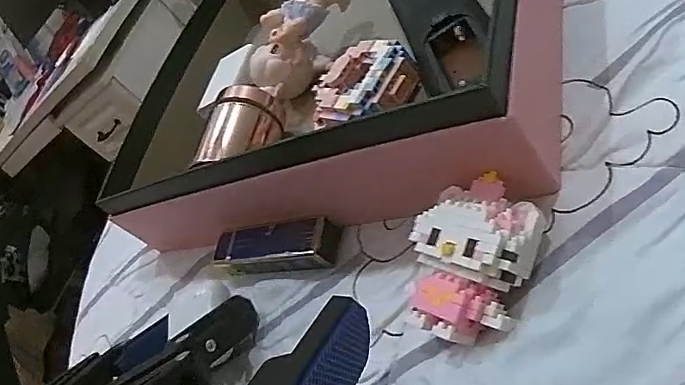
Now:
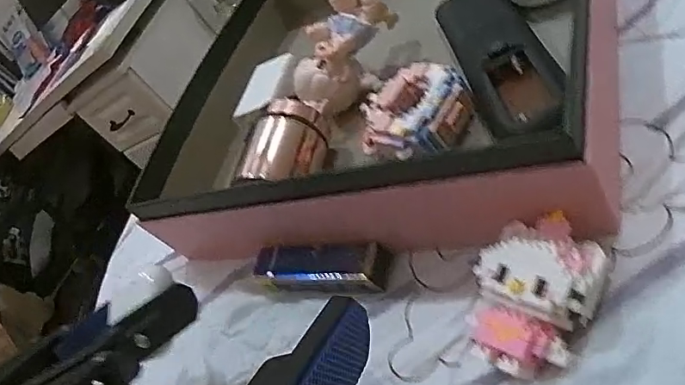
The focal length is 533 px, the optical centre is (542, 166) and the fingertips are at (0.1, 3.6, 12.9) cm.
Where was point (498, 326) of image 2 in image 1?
[433, 292]
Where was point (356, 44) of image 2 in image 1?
[307, 26]
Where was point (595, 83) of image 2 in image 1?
[524, 40]
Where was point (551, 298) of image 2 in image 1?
[481, 258]
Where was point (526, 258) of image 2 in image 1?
[457, 220]
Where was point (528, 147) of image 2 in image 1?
[449, 105]
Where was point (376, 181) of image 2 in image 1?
[314, 153]
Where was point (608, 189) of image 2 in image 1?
[540, 146]
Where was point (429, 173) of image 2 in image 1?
[361, 141]
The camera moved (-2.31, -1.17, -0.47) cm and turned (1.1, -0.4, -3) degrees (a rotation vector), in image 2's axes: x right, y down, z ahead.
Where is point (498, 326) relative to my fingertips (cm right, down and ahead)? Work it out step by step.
Match in image 1: (433, 292)
Lens distortion: small
With the camera's turn undone = (433, 292) rotated by (-1.1, 0.4, 3) degrees = (430, 297)
Disparity in x = 430 − 498 = -68 px
Pixels from centre = 430 − 542 = -112 px
Depth = (focal length × move right − pixels from centre × move ahead) ÷ disparity = (533 × (-2.31) − (-112) × (-0.47)) ÷ (-68) = (-1231.23 − 52.64) ÷ (-68) = -1283.87 ÷ (-68) = 18.9 cm
Right of the camera ≈ -1.6 cm
Down from the camera ≈ 5.8 cm
From the fingertips = (right, down, depth) − fingertips = (-1.6, 5.8, 18.9) − (0.1, 3.6, 12.9) = (-1.7, 2.2, 6.0) cm
Would closing now pinch that exact spot? no
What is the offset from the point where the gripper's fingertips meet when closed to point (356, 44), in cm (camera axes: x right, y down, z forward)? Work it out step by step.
Match in image 1: (307, 26)
Lens distortion: too large to triangulate
Depth ≈ 28.6 cm
Right of the camera ≈ -10.6 cm
Down from the camera ≈ -7.0 cm
From the fingertips = (right, down, depth) − fingertips = (-10.6, -7.0, 28.6) − (0.1, 3.6, 12.9) = (-10.7, -10.6, 15.7) cm
Would closing now pinch that exact spot? no
